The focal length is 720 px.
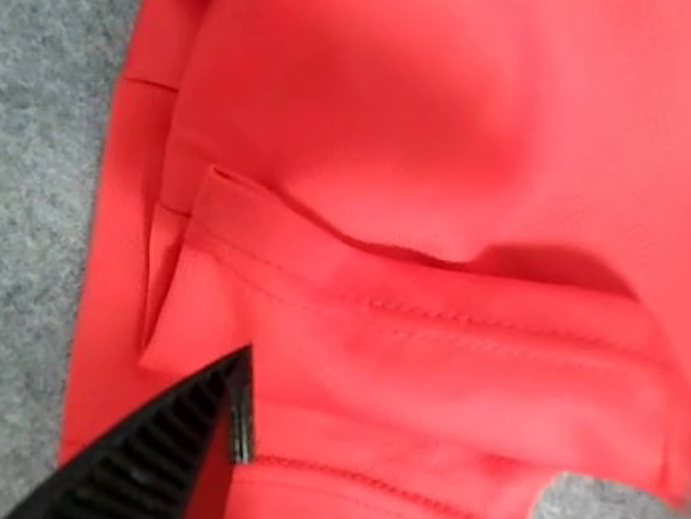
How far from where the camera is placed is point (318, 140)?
157mm

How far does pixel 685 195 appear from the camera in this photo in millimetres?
170

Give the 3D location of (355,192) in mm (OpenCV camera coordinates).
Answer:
(2, -14, 156)

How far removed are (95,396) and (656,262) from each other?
13.3 centimetres

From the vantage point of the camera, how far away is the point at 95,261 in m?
0.16

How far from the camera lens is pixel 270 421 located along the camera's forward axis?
0.17m

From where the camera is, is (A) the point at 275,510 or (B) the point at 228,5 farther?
(A) the point at 275,510

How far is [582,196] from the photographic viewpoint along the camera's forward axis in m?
0.17

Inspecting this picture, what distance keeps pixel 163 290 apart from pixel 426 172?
0.06 metres

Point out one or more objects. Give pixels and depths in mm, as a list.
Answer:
- red shirt (452, 163): 160 mm

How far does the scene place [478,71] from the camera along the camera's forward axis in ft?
0.52

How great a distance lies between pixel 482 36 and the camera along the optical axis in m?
0.16

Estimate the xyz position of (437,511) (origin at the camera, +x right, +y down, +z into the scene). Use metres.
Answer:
(0.022, 0.060, 0.174)

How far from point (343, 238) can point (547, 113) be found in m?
0.05

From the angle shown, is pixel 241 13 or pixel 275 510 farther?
pixel 275 510

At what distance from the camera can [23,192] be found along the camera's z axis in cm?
16.2

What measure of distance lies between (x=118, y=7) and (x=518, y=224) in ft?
0.33
